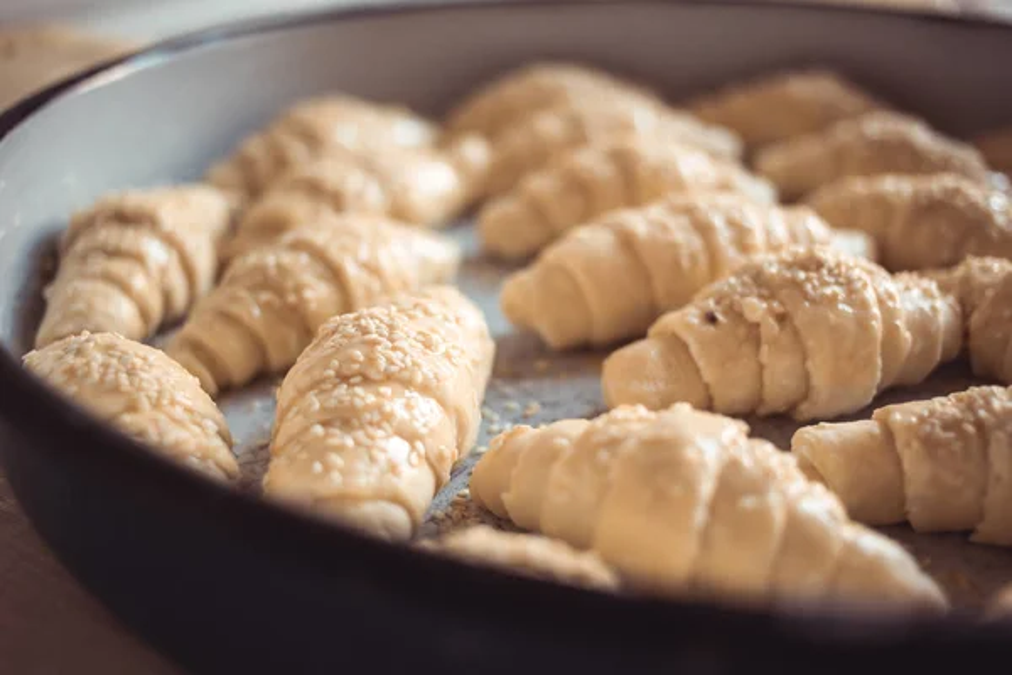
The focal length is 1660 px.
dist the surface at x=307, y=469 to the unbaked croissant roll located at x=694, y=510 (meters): 0.082
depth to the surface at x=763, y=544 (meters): 0.308
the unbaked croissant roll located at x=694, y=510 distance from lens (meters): 0.312
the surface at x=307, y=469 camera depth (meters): 0.343
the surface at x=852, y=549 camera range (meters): 0.311
